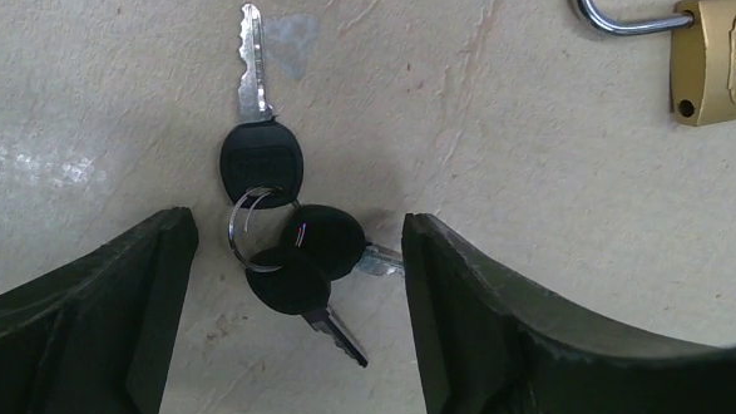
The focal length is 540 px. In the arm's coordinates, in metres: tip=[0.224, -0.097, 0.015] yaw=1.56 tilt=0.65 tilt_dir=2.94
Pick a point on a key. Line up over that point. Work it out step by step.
Key: at (262, 163)
Spot straight below the gripper: (294, 218)
Offset right in the picture: about -0.008 m
Offset up in the picture: about 0.016 m
Picture right, in the arm's axes = (cos(yaw), sin(yaw)) = (cos(1.56), sin(1.56)) = (0.011, 1.000)
Picture up, in the arm's axes = (-sin(yaw), cos(yaw)) = (-1.000, 0.011)
Move = offset right * picture right + offset up * picture up = -0.008 * (0.011, 1.000) + 0.016 * (-1.000, 0.011) = (-0.016, -0.008) m
Goal = tip + move = (0.224, -0.097) + (-0.016, -0.008) = (0.208, -0.105) m
Length of the move = sqrt((-0.016)^2 + (-0.008)^2) = 0.018 m
Lined up before moving (within 0.02 m)? 0.018 < 0.02, so yes
